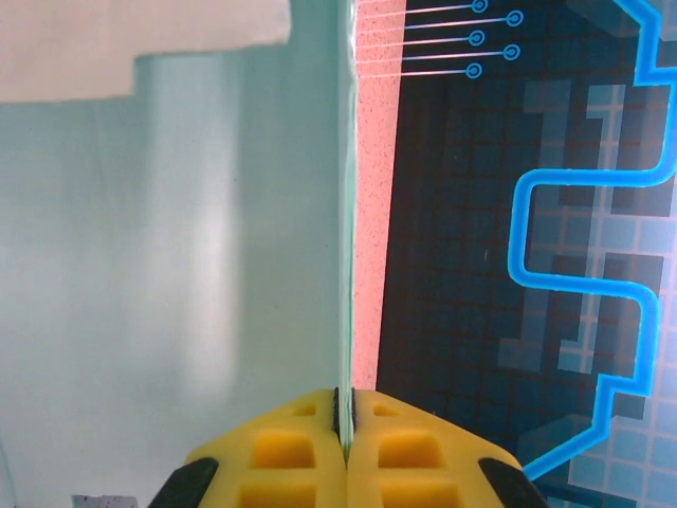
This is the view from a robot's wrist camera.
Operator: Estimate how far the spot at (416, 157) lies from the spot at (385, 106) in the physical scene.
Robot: 7.7 centimeters.
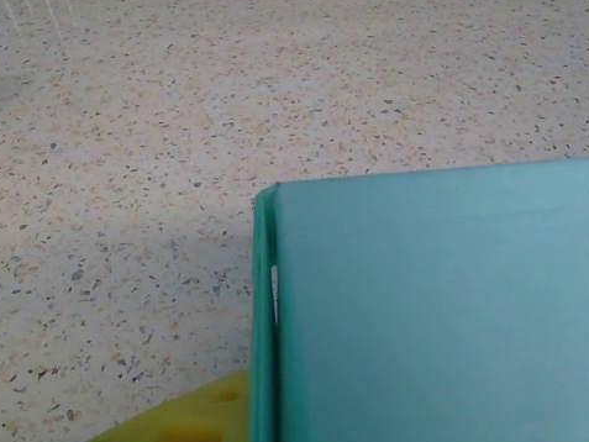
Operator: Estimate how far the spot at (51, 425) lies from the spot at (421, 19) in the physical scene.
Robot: 30.1 centimeters.
